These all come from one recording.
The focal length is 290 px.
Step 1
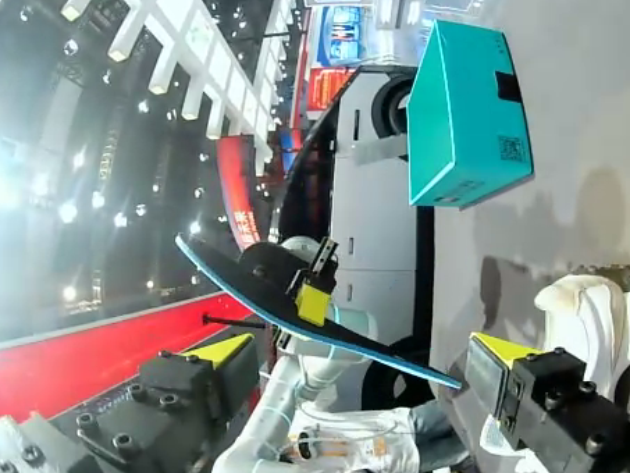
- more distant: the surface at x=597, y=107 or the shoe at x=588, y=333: surface at x=597, y=107
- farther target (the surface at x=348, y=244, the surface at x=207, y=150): surface at x=207, y=150
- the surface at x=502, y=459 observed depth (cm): 34.2
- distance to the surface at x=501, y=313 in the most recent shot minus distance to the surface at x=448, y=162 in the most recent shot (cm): -26.3
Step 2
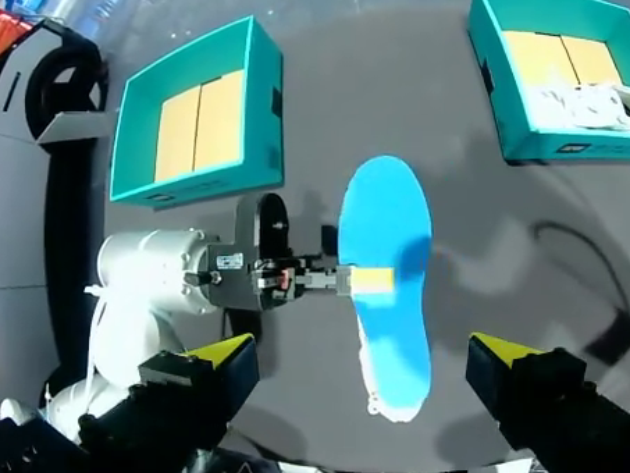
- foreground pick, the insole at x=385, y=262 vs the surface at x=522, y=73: insole at x=385, y=262
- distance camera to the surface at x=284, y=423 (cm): 53.7
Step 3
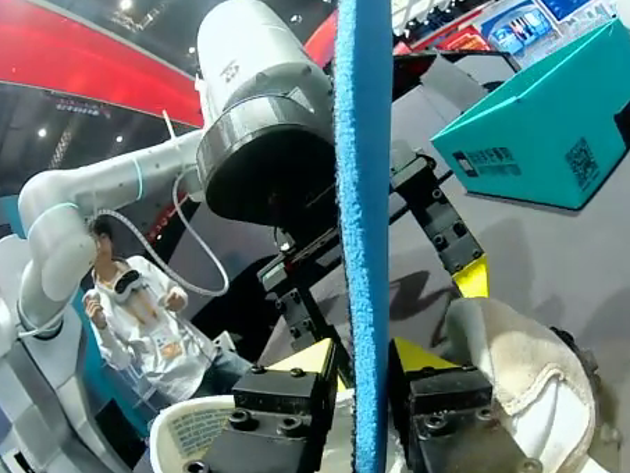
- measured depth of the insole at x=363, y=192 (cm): 6.9
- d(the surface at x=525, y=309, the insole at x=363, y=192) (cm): 22.3
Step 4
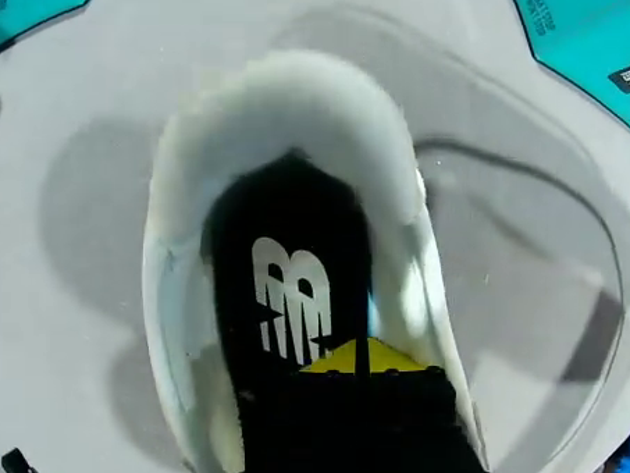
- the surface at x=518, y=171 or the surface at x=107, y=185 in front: surface at x=107, y=185
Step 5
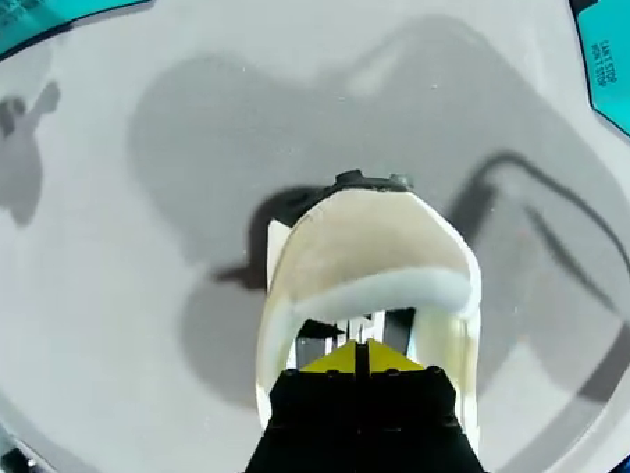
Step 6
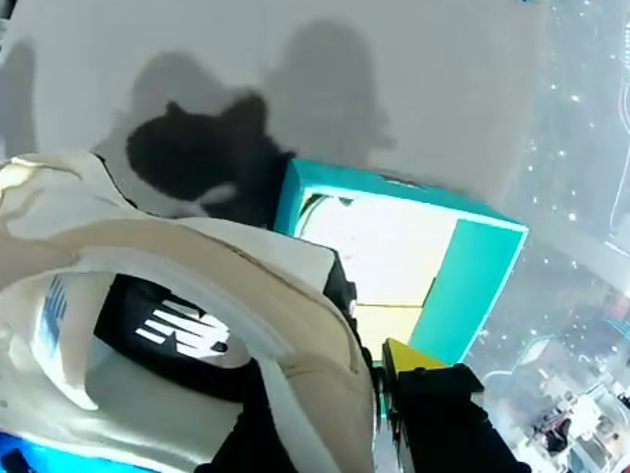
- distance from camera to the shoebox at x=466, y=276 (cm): 40.7
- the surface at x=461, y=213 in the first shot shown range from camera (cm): 71.7
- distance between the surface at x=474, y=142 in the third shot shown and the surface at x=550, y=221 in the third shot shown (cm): 17.0
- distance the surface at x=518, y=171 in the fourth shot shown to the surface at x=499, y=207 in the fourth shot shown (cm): 3.6
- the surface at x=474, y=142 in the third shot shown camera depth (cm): 37.0
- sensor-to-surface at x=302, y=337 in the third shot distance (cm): 17.9
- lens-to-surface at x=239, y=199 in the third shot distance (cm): 14.5
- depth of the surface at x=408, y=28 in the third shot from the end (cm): 16.1
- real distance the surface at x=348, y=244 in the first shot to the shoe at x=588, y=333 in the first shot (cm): 254.9
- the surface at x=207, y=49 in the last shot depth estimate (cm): 29.9
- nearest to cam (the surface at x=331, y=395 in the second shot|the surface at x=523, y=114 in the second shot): surface at x=523, y=114 in the second shot
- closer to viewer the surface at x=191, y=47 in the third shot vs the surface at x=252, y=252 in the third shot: surface at x=252, y=252 in the third shot
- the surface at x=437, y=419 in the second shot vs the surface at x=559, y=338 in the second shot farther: surface at x=437, y=419 in the second shot
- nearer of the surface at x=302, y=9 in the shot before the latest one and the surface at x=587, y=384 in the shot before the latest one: surface at x=302, y=9 in the shot before the latest one
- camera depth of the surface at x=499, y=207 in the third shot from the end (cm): 16.9
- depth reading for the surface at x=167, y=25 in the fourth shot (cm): 13.9
